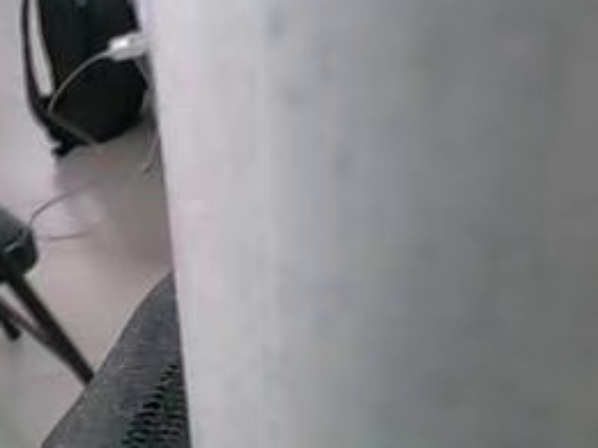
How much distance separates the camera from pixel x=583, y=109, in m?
Along the camera's viewing axis, pixel x=583, y=109 is 0.05 m out.
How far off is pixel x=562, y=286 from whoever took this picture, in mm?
Pixel x=562, y=286 lies at roughly 52 mm from the camera.
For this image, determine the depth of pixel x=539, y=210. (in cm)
The range from the camera to pixel x=539, y=210 is 5 cm.
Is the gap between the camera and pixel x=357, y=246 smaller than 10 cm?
yes
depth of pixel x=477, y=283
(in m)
Looking through the camera, pixel x=477, y=283 is about 0.05 m away.
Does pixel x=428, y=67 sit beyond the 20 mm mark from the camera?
yes
